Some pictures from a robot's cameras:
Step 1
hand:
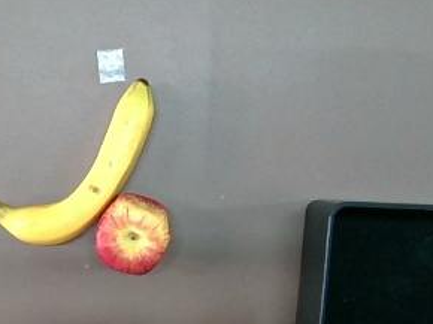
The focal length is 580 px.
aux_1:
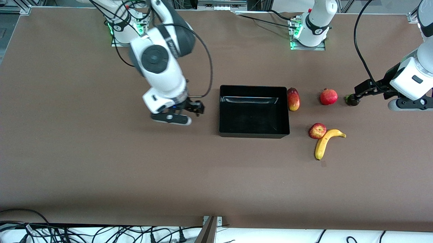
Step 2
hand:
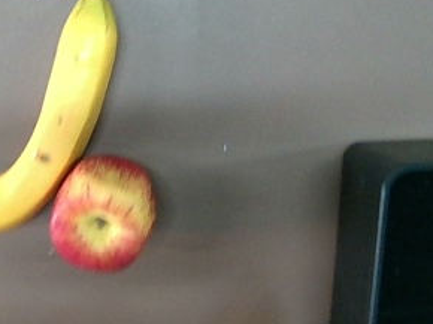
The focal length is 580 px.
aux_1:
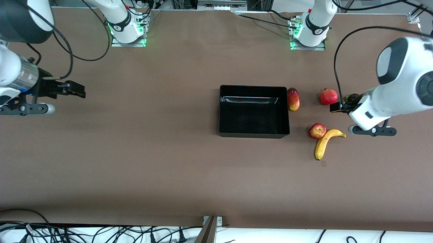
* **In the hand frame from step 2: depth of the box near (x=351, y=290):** 37.2 cm
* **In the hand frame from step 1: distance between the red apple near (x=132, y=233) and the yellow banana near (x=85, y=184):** 6.5 cm
